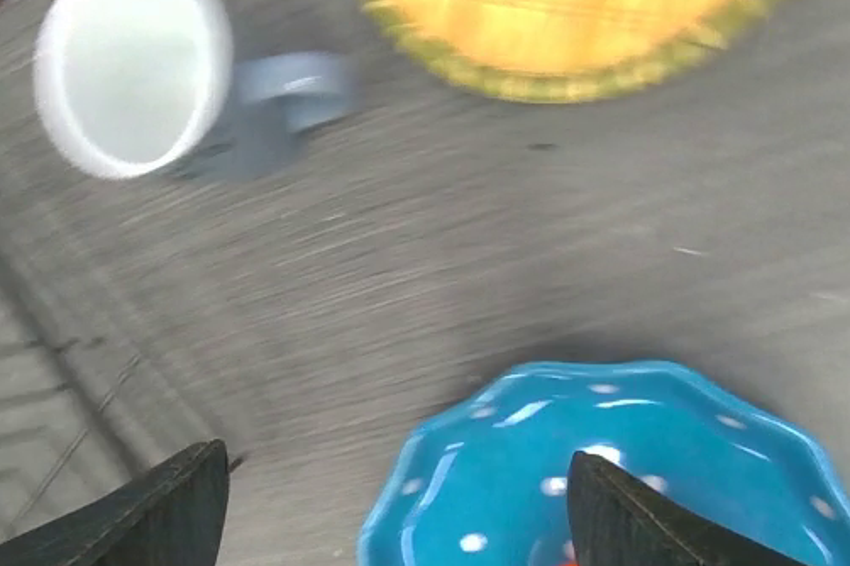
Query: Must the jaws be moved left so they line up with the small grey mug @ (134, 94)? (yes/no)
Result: Yes
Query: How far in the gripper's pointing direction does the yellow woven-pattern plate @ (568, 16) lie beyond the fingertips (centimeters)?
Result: 19 cm
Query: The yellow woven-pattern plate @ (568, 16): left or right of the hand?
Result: Right
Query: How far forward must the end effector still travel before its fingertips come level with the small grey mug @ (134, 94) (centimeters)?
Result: 15 cm
